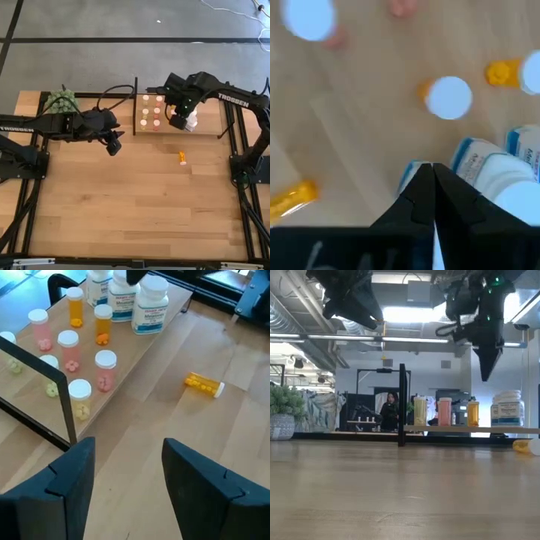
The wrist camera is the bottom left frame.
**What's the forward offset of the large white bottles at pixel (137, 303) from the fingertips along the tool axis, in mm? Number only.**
323

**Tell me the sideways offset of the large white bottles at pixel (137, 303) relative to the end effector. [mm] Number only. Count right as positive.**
37

